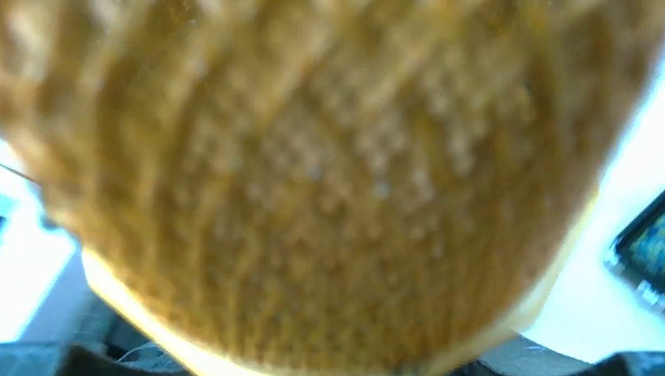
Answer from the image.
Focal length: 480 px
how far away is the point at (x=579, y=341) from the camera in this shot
~0.459m.

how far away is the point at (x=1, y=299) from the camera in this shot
~0.130m.

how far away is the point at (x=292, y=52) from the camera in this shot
~0.045m.

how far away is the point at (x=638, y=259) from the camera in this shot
~0.444m.

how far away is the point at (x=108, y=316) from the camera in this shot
~0.181m.

